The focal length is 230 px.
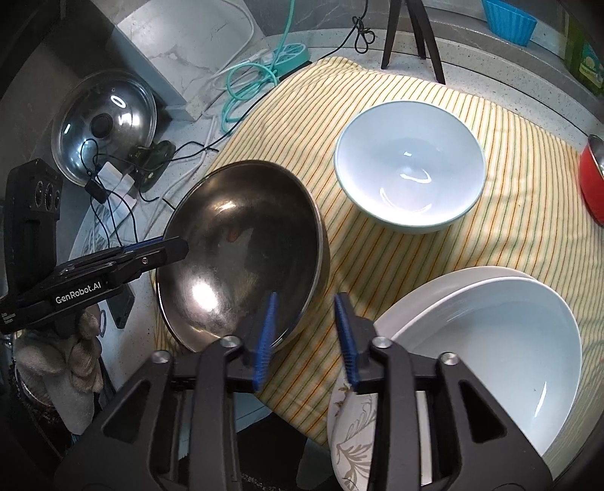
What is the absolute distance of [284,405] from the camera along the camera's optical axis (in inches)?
6.34

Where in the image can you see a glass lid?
(102, 125)

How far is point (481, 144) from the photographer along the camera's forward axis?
17.5 centimetres

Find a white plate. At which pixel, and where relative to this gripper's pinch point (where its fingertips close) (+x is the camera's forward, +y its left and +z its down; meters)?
(491, 340), offset (-0.011, -0.137, 0.038)

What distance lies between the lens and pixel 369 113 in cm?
16.1

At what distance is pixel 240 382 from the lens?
6.3cm

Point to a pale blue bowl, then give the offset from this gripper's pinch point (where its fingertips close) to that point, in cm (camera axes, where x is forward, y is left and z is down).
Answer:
[410, 166], offset (4.6, -8.9, -9.8)

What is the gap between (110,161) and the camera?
0.373 m

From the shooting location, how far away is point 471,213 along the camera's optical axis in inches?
6.28

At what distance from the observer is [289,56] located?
37.0 centimetres

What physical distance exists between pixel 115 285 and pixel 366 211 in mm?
157

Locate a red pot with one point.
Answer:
(593, 178)

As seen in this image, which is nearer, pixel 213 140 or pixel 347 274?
pixel 347 274

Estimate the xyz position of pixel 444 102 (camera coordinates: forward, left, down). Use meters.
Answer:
(0.208, -0.171, -0.166)

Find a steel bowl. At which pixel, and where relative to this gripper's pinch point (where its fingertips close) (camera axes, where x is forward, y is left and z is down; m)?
(242, 257), offset (0.059, 0.052, -0.022)

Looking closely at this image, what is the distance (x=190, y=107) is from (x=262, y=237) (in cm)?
43.3

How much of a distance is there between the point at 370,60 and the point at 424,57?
10.8 centimetres

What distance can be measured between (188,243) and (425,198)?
0.661ft

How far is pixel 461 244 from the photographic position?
15.6 centimetres

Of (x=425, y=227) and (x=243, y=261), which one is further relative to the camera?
(x=243, y=261)

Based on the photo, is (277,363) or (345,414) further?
(277,363)

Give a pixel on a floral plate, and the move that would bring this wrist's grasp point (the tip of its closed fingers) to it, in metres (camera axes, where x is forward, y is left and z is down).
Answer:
[355,427], offset (-0.027, -0.029, 0.074)

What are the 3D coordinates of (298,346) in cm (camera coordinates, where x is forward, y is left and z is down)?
(17.7, 0.5, 8.8)
